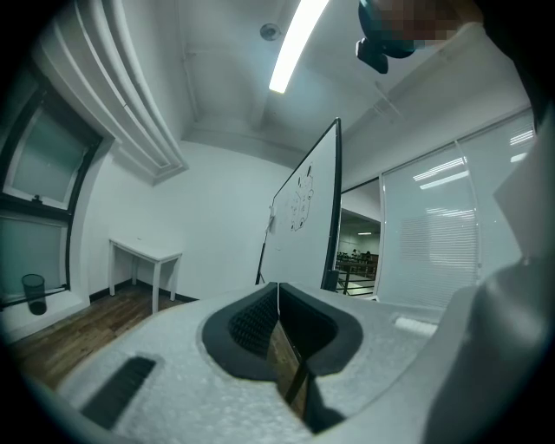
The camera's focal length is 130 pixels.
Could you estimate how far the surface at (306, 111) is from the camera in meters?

Approx. 2.02 meters.

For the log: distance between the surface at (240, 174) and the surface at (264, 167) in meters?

Approx. 0.43 meters.

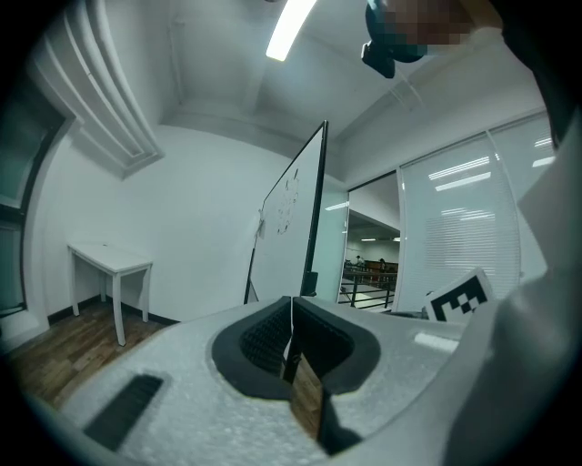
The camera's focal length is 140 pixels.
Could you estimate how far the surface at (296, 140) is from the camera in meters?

Approx. 2.14 meters.

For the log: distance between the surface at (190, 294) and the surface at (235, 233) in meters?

Approx. 0.91 meters.

